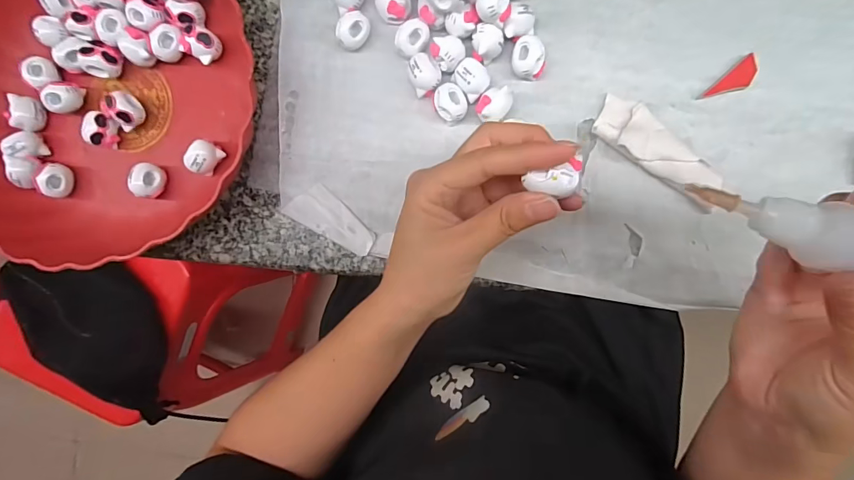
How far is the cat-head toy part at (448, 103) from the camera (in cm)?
28.8
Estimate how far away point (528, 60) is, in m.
0.270
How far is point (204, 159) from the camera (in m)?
0.301
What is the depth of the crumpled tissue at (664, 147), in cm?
27.3
